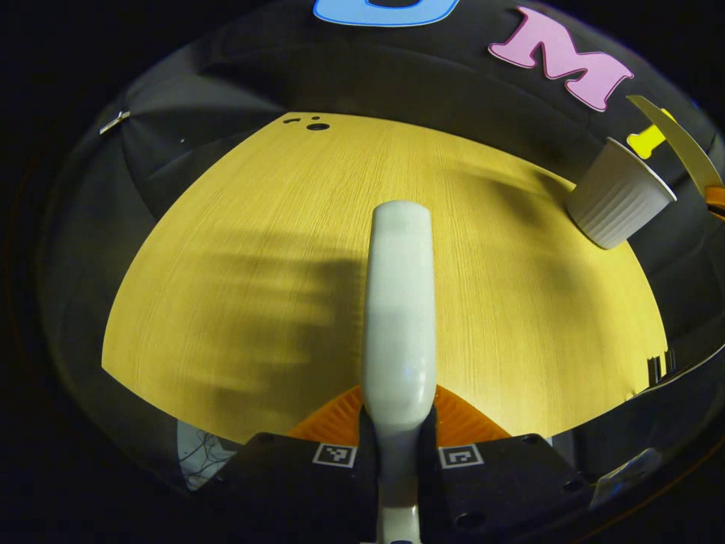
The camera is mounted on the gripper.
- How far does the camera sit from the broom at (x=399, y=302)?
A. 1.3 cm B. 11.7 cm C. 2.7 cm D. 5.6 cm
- B
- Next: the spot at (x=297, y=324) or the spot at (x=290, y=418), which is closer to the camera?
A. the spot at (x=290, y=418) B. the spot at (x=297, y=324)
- A
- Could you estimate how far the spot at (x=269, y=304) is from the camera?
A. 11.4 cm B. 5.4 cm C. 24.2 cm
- C
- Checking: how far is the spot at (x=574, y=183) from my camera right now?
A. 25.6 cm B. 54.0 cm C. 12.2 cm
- B
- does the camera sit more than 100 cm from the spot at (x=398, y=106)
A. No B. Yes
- A
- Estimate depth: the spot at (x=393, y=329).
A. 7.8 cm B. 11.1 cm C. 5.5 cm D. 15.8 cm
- B
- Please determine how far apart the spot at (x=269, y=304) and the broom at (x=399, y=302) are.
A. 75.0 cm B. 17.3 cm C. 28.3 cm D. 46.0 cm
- B
